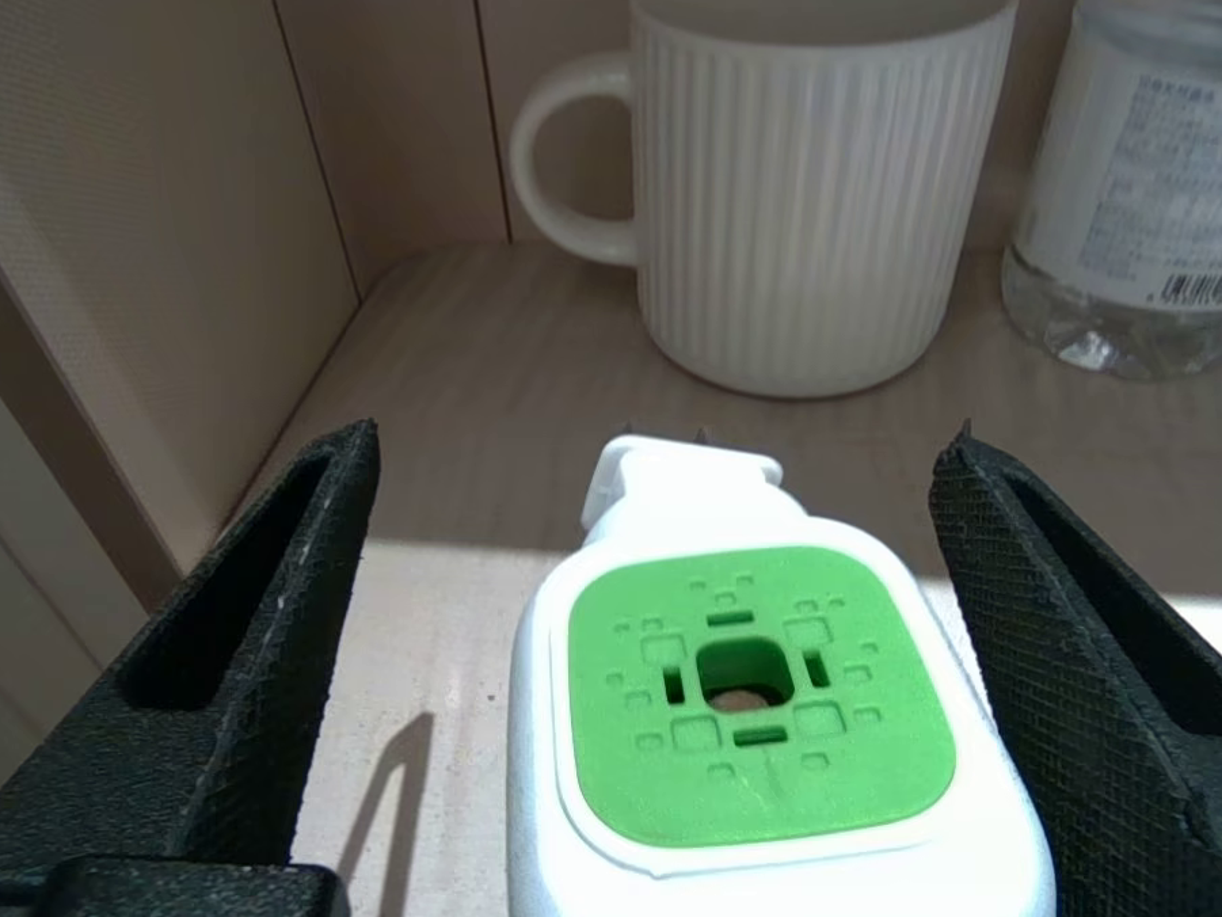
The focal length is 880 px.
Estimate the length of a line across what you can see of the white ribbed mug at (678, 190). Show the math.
Physical size ≈ 12.3 cm
Edges: (516, 190), (973, 190)
Size in pixels = 973 - 516 = 457 px
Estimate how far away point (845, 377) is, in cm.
24.3
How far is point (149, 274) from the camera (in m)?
0.198
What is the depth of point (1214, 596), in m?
0.190
